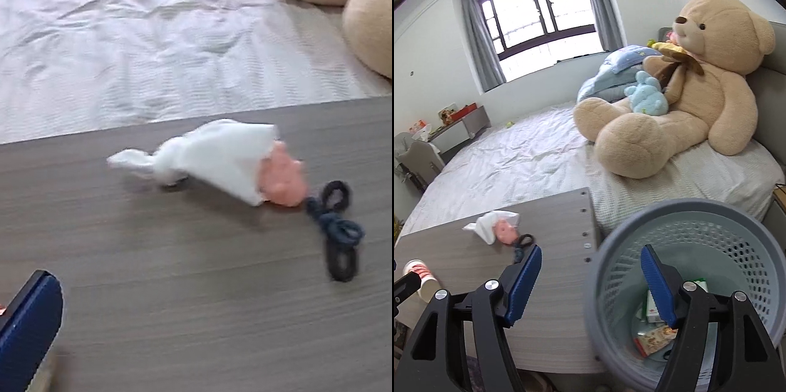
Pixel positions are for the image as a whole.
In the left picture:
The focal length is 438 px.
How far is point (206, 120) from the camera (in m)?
0.374
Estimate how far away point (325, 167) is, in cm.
33.2
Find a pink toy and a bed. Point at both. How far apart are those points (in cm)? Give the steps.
Pink toy: pixel (283, 181), depth ≈ 29.0 cm
Bed: pixel (59, 36), depth ≈ 68.1 cm
Offset in the image plane ≈ 39.3 cm
Depth offset = 68.1 − 29.0 = 39.1 cm
Distance = √(offset in the image plane² + depth offset²) = √(39.3² + 39.1²) = 55.4 cm
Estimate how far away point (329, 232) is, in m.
0.279
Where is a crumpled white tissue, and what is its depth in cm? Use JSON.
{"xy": [223, 157], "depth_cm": 27.7}
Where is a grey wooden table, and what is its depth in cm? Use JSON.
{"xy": [159, 356], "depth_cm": 23.0}
